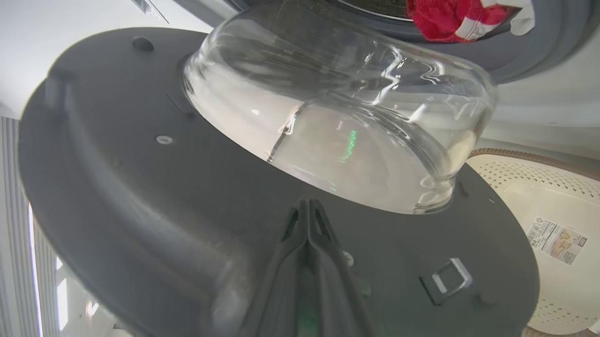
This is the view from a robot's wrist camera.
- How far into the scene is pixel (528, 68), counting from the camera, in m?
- 0.244 m
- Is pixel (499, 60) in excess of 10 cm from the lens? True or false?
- true
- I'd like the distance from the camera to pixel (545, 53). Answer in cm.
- 22.3 cm
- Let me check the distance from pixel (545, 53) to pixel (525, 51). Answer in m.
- 0.020 m
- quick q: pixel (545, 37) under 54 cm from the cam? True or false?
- true
